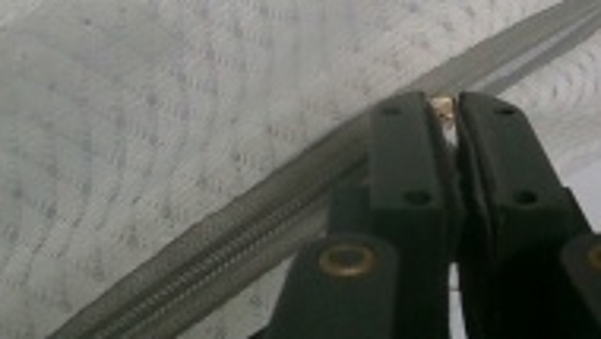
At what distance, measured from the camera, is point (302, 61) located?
0.373 ft

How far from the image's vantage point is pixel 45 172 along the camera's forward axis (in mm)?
102

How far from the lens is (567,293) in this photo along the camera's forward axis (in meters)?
0.066

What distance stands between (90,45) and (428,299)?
68 mm

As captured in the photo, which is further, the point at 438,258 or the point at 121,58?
the point at 121,58

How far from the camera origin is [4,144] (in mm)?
103

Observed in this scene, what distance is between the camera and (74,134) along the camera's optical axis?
10.3cm

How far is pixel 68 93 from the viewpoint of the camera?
0.107 metres

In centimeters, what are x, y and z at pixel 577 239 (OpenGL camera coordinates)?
(3.0, -0.7, -7.2)

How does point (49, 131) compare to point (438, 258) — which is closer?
point (438, 258)

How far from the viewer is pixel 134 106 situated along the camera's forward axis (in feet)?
0.352

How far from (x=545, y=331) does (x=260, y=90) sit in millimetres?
57

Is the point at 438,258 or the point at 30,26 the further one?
the point at 30,26

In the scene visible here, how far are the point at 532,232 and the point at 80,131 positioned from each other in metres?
0.065

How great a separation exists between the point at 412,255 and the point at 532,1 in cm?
10.6

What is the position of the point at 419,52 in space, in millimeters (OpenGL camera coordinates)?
(22, 22, -125)

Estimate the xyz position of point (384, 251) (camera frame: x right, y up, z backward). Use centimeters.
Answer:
(0.9, -0.8, -7.2)

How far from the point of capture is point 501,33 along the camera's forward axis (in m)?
0.154

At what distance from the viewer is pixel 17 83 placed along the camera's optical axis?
0.350 ft
